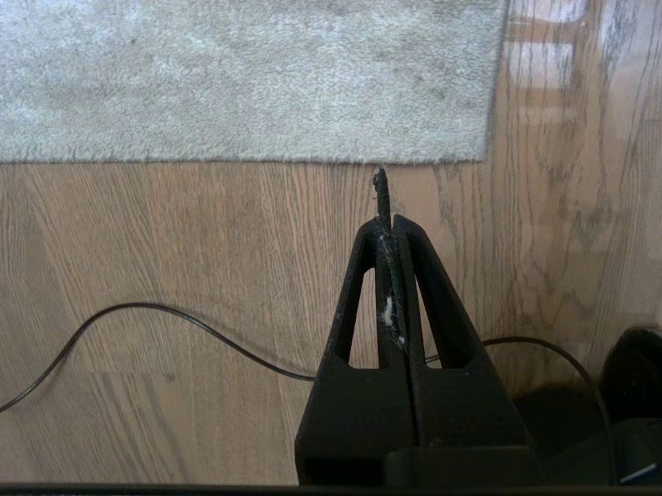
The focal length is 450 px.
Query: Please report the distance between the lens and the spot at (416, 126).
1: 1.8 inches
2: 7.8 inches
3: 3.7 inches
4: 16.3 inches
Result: 4: 16.3 inches
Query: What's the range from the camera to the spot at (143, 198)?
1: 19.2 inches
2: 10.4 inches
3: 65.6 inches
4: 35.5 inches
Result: 1: 19.2 inches
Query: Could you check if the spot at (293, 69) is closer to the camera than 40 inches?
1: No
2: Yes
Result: 2: Yes
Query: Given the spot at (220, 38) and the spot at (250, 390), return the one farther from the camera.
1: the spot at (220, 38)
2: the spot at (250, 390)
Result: 2: the spot at (250, 390)
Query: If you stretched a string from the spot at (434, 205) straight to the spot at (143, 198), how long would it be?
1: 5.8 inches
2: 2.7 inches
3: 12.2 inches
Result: 3: 12.2 inches
